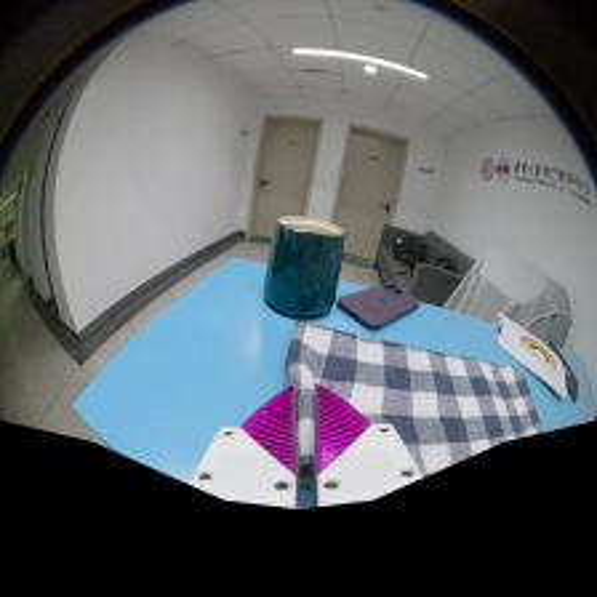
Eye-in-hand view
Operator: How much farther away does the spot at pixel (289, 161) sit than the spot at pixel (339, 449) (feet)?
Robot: 10.6 ft
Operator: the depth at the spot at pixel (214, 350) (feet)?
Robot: 0.8 ft
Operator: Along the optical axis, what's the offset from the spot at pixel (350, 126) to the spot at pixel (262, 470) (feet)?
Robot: -8.8 ft
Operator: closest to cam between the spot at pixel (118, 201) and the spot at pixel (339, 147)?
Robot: the spot at pixel (118, 201)
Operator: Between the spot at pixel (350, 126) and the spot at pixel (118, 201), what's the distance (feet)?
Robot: 10.6 ft
